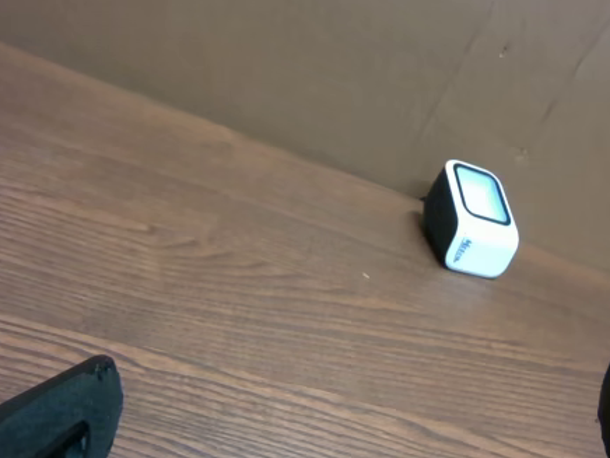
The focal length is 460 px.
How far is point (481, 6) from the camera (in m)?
0.540
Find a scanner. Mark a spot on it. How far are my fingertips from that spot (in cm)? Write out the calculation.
Where the fingertips would meet: at (347, 382), depth ≈ 9.5 cm
Scanner: at (476, 219), depth ≈ 51.5 cm
Ahead = object depth - fingertip depth = 51.5 - 9.5 = 42.0 cm
Right of the fingertips ≈ 14.1 cm
Down from the fingertips ≈ -3.6 cm
Distance = sqrt(ahead^2 + right^2 + down^2) = sqrt(42.0^2 + 14.1^2 + (-3.6)^2) = 44.4 cm
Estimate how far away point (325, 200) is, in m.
0.544
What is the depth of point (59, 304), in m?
0.282
